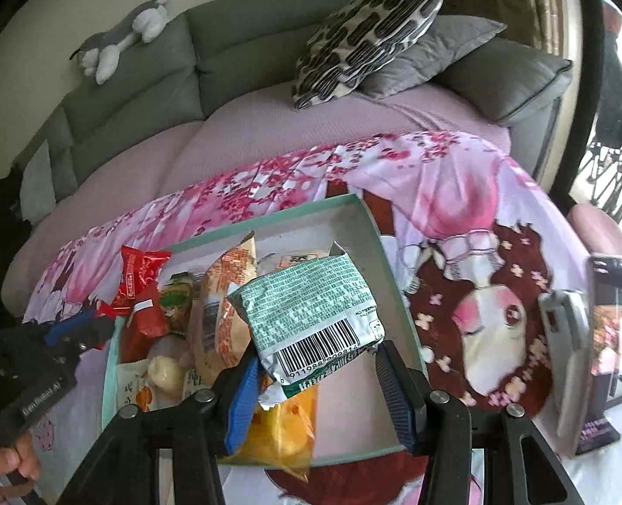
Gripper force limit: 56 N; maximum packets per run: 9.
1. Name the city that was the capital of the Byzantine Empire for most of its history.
Constantinople
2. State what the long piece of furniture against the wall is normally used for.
Sitting or lounging on
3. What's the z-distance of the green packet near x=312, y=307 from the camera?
4.5 inches
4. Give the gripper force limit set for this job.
56 N
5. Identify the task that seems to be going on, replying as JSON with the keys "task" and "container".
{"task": "picking up or placing a packet with a gripper", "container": "shallow box with a pale green rim"}
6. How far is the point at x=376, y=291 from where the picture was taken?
8.5 inches
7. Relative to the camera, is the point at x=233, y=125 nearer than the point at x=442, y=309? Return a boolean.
False
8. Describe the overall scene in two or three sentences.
A black gripper with blue pads holds a green and white packet over a shallow box containing several other packets. The box sits on a pink cloth printed with blossoms and an anime-style character. Behind it is a green and pink sofa with cushions and a grey and white plush toy.
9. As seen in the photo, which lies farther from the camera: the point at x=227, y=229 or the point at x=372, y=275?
The point at x=227, y=229
